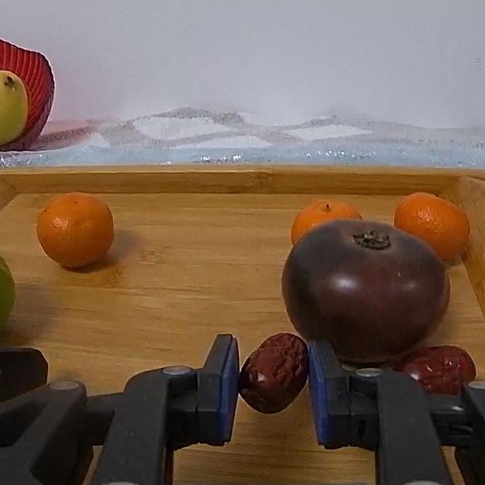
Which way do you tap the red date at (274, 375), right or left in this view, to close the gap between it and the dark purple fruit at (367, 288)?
Right.
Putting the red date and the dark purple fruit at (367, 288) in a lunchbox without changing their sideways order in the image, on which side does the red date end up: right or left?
Left.
